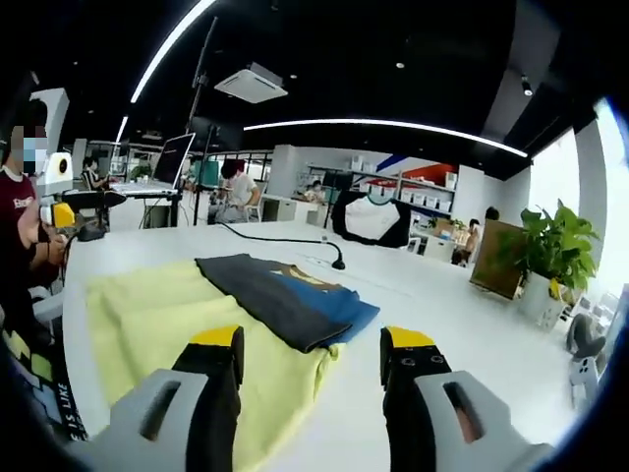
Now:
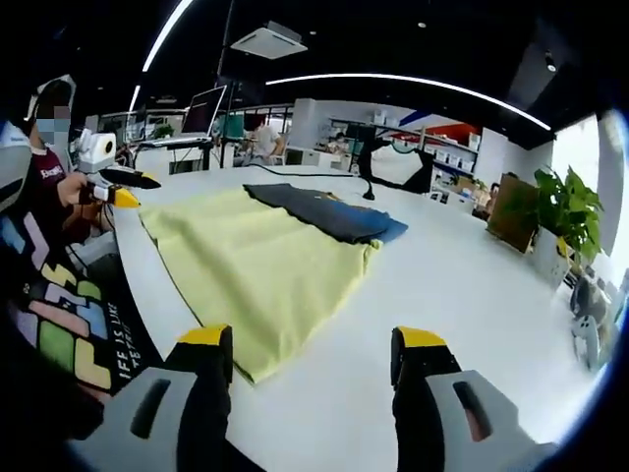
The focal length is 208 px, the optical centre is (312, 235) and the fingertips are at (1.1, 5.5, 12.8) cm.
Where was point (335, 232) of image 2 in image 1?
[287, 336]
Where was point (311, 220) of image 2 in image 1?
[261, 318]
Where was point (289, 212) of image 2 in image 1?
[239, 304]
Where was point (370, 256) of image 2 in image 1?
[325, 370]
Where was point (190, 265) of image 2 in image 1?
[120, 380]
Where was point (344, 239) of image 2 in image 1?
[296, 346]
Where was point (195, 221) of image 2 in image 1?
[132, 315]
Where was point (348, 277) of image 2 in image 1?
[290, 412]
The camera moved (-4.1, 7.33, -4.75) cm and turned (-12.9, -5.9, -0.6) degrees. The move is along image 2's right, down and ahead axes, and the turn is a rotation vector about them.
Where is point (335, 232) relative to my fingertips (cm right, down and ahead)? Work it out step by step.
Match in image 1: (287, 336)
Lens distortion: too large to triangulate
Depth by eye ~ 30.9 cm
Right of the camera = (x - centre x) * depth / focal length = (335 - 312) * 30.9 / 208 = 3.4 cm
Down from the camera = (y - centre y) * depth / focal length = (232 - 235) * 30.9 / 208 = -0.4 cm
Offset = (right, down, depth) - fingertips = (3.4, -0.4, 30.9) - (1.1, 5.5, 12.8) = (2.3, -5.9, 18.1) cm
Between the fingers? no
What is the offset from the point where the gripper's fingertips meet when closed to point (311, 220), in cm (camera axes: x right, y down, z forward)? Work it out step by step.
Match in image 1: (261, 318)
Lens distortion: too large to triangulate
Depth by eye ~ 33.8 cm
Right of the camera = (x - centre x) * depth / focal length = (311 - 312) * 33.8 / 208 = -0.2 cm
Down from the camera = (y - centre y) * depth / focal length = (220 - 235) * 33.8 / 208 = -2.4 cm
Offset = (right, down, depth) - fingertips = (-0.2, -2.4, 33.8) - (1.1, 5.5, 12.8) = (-1.3, -7.9, 21.0) cm
Between the fingers? no
